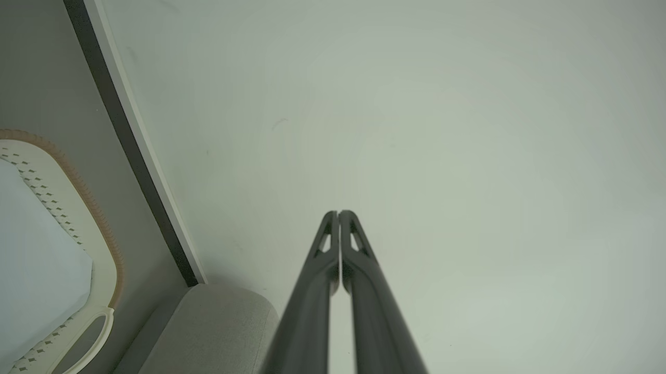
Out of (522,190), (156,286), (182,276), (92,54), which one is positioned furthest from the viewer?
(182,276)

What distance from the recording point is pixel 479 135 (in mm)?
540

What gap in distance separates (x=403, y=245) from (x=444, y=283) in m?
0.22

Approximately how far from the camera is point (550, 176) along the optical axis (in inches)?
23.02

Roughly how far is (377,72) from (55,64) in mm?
586

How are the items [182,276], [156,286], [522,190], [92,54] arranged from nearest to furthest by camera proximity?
[92,54], [522,190], [156,286], [182,276]

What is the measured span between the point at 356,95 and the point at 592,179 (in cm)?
60.7

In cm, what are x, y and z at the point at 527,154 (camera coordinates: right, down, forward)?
(44.2, -9.9, 55.8)

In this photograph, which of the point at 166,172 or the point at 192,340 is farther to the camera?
the point at 166,172

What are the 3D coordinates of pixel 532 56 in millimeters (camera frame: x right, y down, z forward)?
(375, -265, 453)

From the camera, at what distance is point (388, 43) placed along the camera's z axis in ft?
1.49

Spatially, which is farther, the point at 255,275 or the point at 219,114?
the point at 255,275

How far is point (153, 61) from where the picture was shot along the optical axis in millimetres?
482

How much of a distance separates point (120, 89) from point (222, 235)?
1.367 feet

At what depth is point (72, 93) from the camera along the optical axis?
1.506 ft

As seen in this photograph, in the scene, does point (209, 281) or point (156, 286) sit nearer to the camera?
point (156, 286)

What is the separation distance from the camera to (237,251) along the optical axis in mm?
761

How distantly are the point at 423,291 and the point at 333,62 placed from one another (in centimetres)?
72.9

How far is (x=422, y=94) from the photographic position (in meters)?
0.50

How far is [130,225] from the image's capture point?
0.61 m

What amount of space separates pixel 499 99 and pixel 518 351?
1.07 metres

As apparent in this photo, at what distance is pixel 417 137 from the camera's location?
54.9 cm

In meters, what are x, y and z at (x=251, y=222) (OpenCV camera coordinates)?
(-0.221, 0.066, 0.696)
